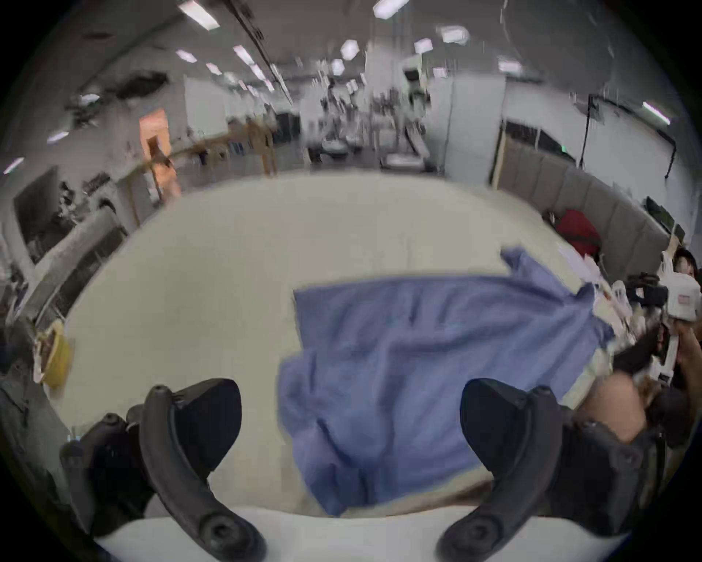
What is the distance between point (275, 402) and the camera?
0.19m

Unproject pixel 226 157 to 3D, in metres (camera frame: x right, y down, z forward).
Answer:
(-3.635, -3.602, 4.628)

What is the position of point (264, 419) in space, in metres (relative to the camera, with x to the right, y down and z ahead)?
(-0.092, 0.148, 0.178)

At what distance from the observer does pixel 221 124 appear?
1249mm

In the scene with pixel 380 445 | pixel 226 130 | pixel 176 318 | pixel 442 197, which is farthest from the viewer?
pixel 226 130

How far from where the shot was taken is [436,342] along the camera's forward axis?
261 millimetres

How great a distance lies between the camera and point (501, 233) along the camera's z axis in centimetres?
55.2

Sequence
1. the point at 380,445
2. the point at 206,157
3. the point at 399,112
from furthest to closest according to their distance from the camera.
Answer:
the point at 206,157, the point at 399,112, the point at 380,445

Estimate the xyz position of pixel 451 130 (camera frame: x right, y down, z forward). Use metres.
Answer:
(1.620, -2.439, 2.531)

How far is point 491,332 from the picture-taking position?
0.27 metres

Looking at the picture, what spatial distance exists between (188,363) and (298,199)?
0.59m

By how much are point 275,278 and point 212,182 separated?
13.726 ft

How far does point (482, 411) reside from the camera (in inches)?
2.59

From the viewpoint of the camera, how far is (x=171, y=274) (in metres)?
0.35

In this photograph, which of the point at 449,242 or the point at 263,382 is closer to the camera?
the point at 263,382

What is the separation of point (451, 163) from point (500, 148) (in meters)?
2.21

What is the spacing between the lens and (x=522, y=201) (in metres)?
0.90

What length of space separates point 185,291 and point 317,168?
11.375 feet

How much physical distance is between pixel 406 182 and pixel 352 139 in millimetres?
4293

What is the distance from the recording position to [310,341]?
25.8cm

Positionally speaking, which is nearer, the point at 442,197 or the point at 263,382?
the point at 263,382

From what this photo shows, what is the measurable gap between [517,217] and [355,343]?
0.92m

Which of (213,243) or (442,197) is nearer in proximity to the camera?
(213,243)
